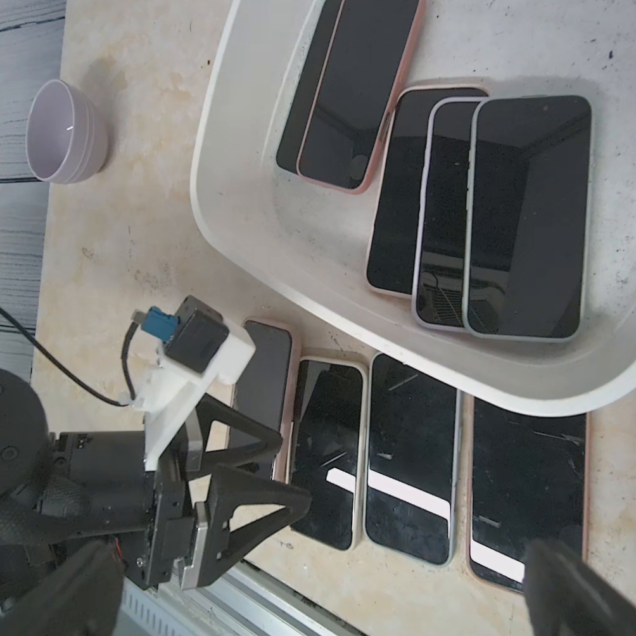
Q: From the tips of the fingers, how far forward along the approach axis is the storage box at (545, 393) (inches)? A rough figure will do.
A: 5 inches
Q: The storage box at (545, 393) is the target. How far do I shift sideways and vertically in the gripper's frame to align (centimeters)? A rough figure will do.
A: 12 centimeters to the right and 6 centimeters down
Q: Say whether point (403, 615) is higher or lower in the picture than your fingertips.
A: lower
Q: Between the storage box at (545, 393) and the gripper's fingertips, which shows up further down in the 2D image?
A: the gripper's fingertips
